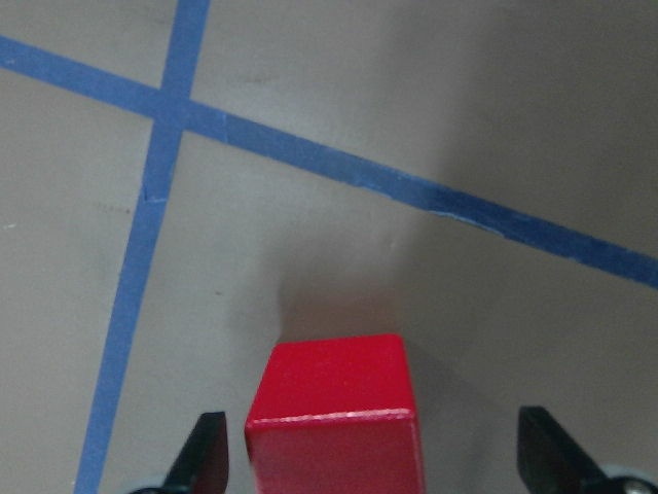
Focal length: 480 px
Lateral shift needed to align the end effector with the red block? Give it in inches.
left by 0.5 inches
